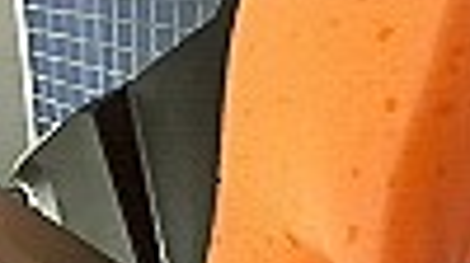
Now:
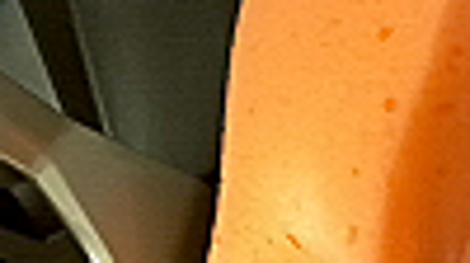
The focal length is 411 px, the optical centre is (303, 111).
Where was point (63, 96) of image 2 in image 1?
[122, 200]
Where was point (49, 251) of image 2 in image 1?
out of view
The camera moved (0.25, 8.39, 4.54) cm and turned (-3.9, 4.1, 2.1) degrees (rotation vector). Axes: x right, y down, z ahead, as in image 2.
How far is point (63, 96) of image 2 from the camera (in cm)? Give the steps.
Same point in image 1: (122, 200)
Lens distortion: small
Corrected for the turn = (122, 200) rotated by (3.9, -4.1, -2.1) degrees = (91, 181)
Shift in y = 181 - 96 = 85 px
Pixels from centre = 181 - 111 = 70 px
Depth = (focal length * move down - pixels from centre * move ahead) / shift = (411 * 8.39 - 70 * 4.54) / 85 = (3448.29 - 317.8) / 85 = 3130.49 / 85 = 36.8 cm
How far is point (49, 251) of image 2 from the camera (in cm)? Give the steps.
Same point in image 1: out of view, so can't triangulate
Depth ≈ 17.4 cm
